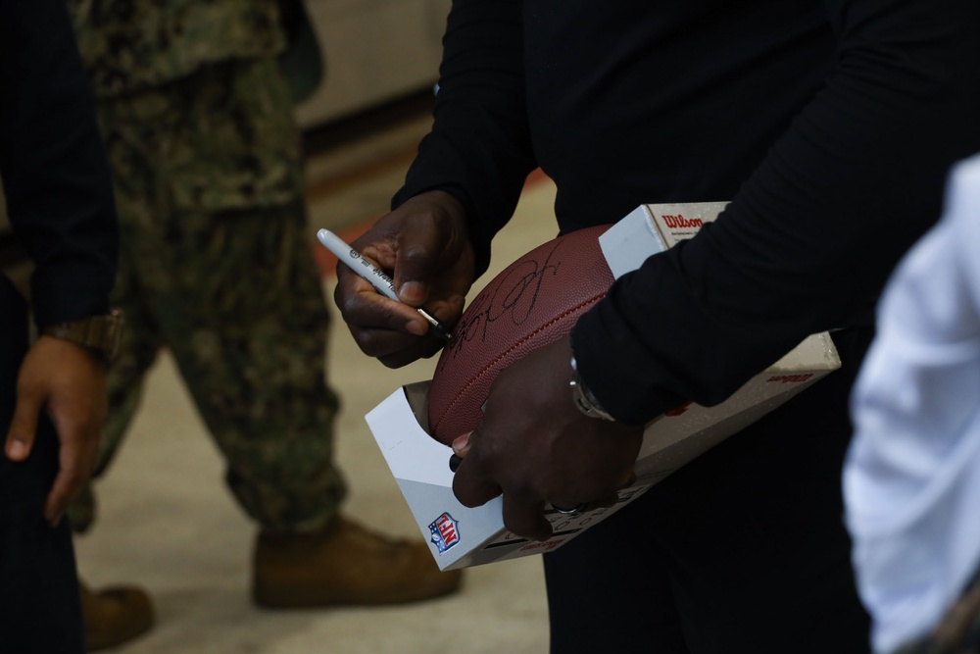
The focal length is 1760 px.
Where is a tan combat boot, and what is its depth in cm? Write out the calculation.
Position in the image: (344, 569)
Opposite edges: (254, 567), (460, 573)
Size in the image = √((460 - 254)² + (573 - 567)²) = 206 px
Actual size ≈ 25.5 cm
Distance from the camera = focal length × actual size / size in the image = 1760 × 25.5 / 206 = 217.9 cm
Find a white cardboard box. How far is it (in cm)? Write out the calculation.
Position in the image: (657, 445)
Opposite edges: (414, 516), (829, 335)
Size in the image = √((829 - 414)² + (516 - 335)²) = 453 px
Actual size ≈ 29.6 cm
Distance from the camera = focal length × actual size / size in the image = 1760 × 29.6 / 453 = 115.0 cm
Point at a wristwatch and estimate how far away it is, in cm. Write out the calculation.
Position in the image: (91, 333)
Opposite edges: (41, 329), (122, 335)
Size in the image = √((122 - 41)² + (335 - 329)²) = 81 px
Actual size ≈ 6.7 cm
Distance from the camera = focal length × actual size / size in the image = 1760 × 6.7 / 81 = 145.6 cm
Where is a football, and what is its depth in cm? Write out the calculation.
Position in the image: (514, 325)
Opposite edges: (428, 421), (607, 225)
Size in the image = √((607 - 428)² + (421 - 225)²) = 265 px
Actual size ≈ 17.8 cm
Distance from the camera = focal length × actual size / size in the image = 1760 × 17.8 / 265 = 118.2 cm
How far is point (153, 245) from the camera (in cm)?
206.6
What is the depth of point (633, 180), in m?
1.18
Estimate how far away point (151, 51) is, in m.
1.98
